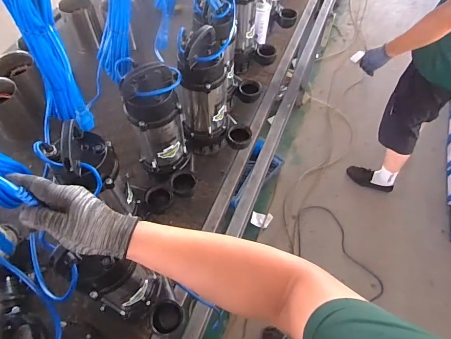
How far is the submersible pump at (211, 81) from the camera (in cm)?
89.8
